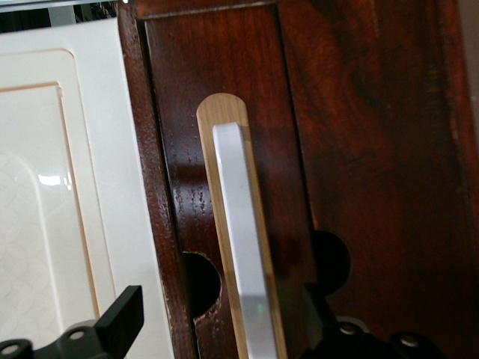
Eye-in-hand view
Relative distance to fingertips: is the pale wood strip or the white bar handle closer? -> the white bar handle
